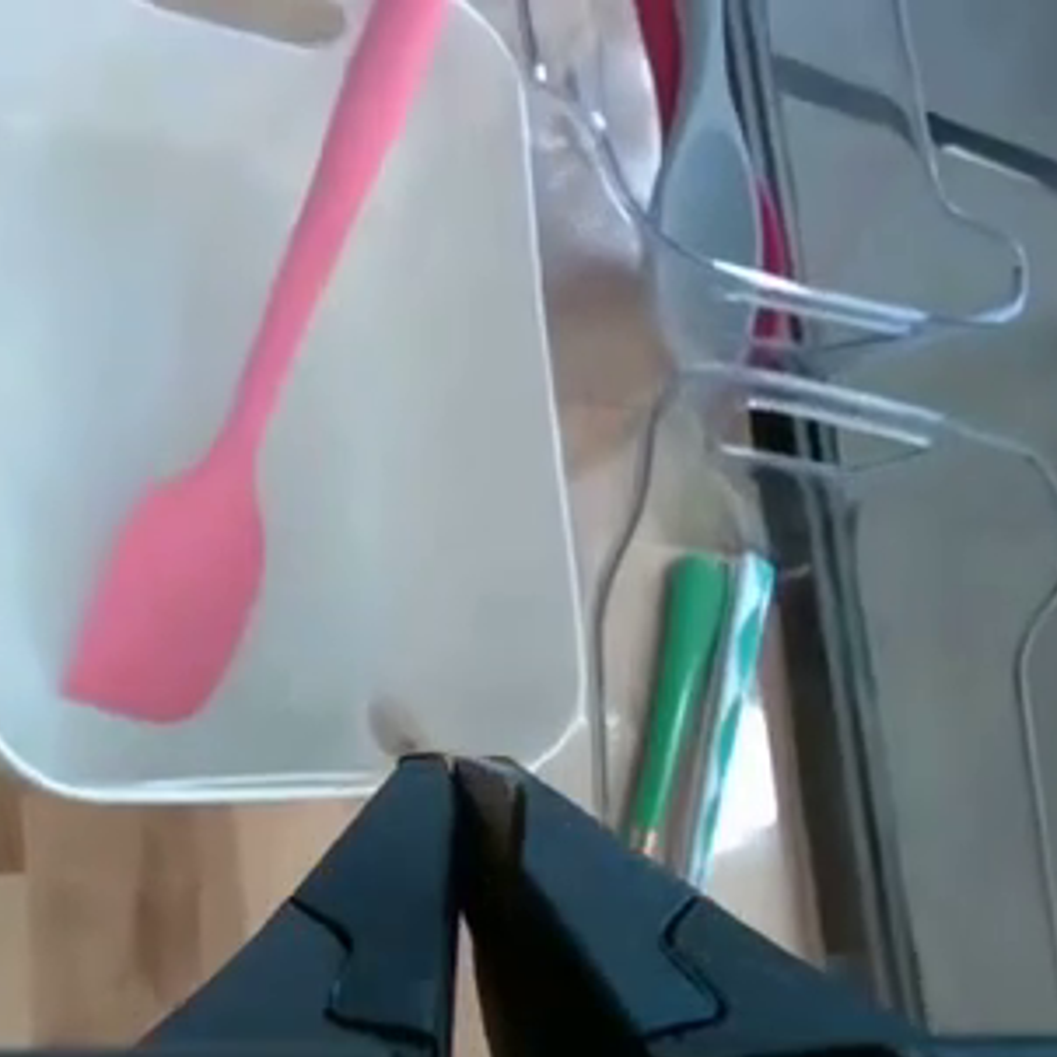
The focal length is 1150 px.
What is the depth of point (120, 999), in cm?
27.8
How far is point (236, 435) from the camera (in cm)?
28.6
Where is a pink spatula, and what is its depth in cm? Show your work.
Location: (187, 579)
Endpoints: (118, 713), (430, 66)
Span in pixels = √((430 − 118)² + (713 − 66)²) = 718 px
True span ≈ 18.4 cm
Distance = focal length × true span ÷ span in pixels = 1150 × 18.4 ÷ 718 = 29.5 cm
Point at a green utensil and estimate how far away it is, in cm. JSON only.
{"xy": [694, 684], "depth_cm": 37.8}
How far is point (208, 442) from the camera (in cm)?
31.5
